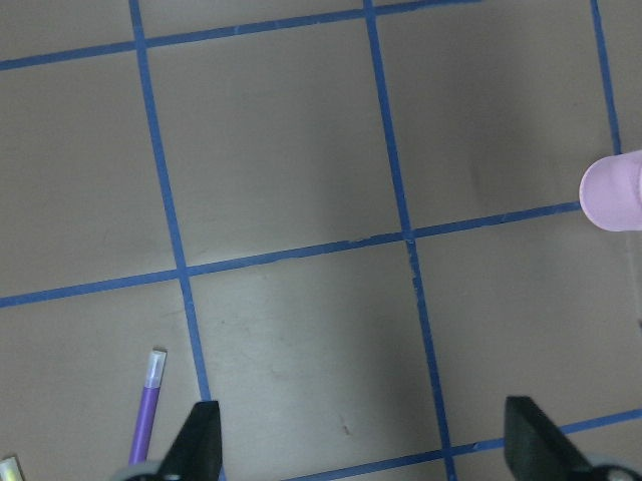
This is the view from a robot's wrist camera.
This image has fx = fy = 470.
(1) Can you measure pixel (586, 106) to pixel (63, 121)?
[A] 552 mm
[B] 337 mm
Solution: A
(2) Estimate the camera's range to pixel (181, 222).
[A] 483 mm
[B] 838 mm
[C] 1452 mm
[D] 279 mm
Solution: A
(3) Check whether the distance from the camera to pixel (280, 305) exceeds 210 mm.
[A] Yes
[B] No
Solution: A
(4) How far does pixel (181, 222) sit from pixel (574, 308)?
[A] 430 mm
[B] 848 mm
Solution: A
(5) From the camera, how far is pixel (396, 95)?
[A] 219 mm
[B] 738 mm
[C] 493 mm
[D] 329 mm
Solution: C
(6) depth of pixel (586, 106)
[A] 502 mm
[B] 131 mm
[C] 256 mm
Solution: A
